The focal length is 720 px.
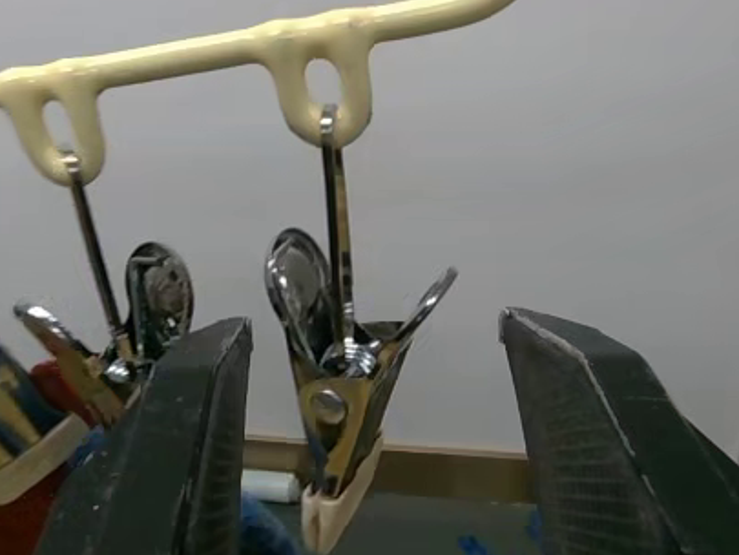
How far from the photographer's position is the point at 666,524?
0.064m

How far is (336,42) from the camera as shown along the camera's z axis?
0.472 feet

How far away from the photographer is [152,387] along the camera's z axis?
77 mm

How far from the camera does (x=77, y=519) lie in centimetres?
6.3

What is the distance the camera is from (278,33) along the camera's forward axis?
0.486 feet

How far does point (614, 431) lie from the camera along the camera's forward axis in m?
0.072

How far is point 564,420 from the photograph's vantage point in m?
0.085

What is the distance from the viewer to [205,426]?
0.072 meters

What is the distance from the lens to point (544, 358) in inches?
3.62
